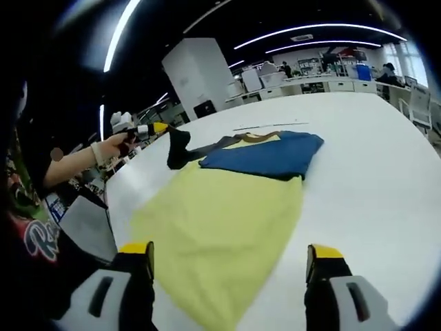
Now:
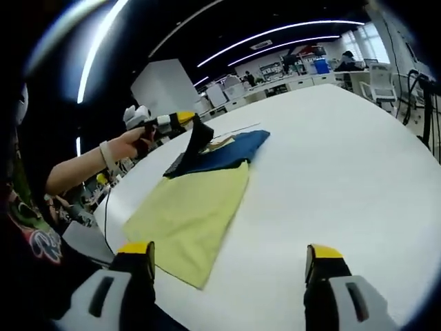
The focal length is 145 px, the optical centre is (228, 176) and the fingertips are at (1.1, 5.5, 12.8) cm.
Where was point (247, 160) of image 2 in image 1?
[302, 175]
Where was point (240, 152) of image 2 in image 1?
[291, 159]
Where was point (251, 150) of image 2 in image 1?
[306, 162]
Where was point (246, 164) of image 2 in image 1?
[299, 180]
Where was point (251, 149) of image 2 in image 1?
[307, 160]
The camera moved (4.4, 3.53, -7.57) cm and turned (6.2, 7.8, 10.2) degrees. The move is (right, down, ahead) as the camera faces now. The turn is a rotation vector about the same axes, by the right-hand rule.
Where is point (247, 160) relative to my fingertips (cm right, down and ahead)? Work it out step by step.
Same point in image 1: (302, 175)
Lens distortion: too large to triangulate
Estimated depth ≈ 29.0 cm
Right of the camera ≈ 4.0 cm
Down from the camera ≈ -3.2 cm
From the fingertips = (right, down, depth) - fingertips = (4.0, -3.2, 29.0) - (1.1, 5.5, 12.8) = (2.9, -8.7, 16.2) cm
If I closed now, would that point be between the fingertips? no
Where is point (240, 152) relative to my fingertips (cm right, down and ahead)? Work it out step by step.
Same point in image 1: (291, 159)
Lens distortion: too large to triangulate
Estimated depth ≈ 32.8 cm
Right of the camera ≈ 2.9 cm
Down from the camera ≈ -5.6 cm
From the fingertips = (right, down, depth) - fingertips = (2.9, -5.6, 32.8) - (1.1, 5.5, 12.8) = (1.8, -11.1, 20.0) cm
If I closed now, would that point be between the fingertips? no
